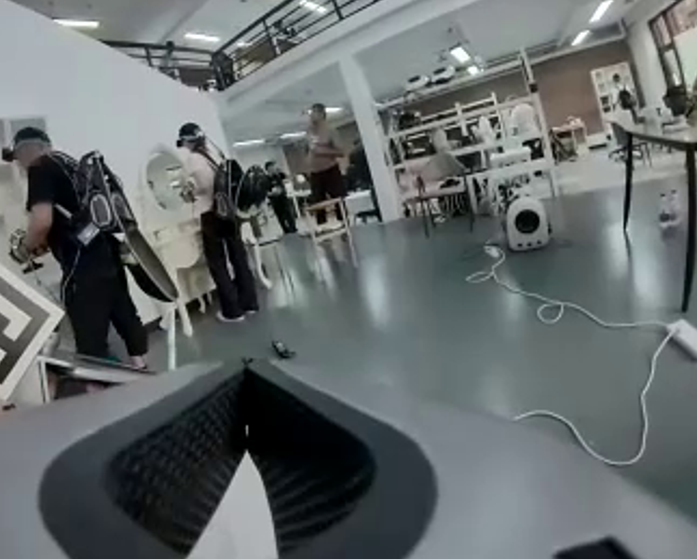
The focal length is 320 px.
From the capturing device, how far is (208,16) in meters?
5.654

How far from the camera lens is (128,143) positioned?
81.41 inches

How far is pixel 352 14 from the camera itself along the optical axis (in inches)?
134.42

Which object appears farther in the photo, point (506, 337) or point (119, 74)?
point (119, 74)

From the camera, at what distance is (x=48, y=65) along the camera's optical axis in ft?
4.547

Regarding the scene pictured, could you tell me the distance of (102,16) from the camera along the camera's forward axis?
14.041 feet

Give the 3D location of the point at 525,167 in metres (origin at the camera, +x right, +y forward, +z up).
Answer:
(2.270, 3.915, 1.285)

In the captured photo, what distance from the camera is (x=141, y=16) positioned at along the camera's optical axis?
481.8cm

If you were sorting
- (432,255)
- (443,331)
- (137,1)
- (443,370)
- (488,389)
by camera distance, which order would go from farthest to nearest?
(137,1) → (432,255) → (443,331) → (443,370) → (488,389)

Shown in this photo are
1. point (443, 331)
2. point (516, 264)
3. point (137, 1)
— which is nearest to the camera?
point (443, 331)

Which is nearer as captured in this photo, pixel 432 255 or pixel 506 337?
pixel 506 337

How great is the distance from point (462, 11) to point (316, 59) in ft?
6.759

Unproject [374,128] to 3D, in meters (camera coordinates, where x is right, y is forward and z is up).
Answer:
(0.409, 4.027, 1.927)

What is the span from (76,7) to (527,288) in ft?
28.495

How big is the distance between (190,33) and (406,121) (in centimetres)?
648.7

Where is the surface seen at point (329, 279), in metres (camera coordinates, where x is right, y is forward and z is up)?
(-0.174, 3.066, -0.003)

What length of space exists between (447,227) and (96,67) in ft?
12.562

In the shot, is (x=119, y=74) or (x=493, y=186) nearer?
(x=119, y=74)

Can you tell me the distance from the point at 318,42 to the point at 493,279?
3.784 metres

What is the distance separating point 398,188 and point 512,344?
332.7 cm

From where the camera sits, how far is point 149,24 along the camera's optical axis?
4986mm

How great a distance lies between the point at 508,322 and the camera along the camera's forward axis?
5.706ft

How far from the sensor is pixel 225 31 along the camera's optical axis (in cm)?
667.2
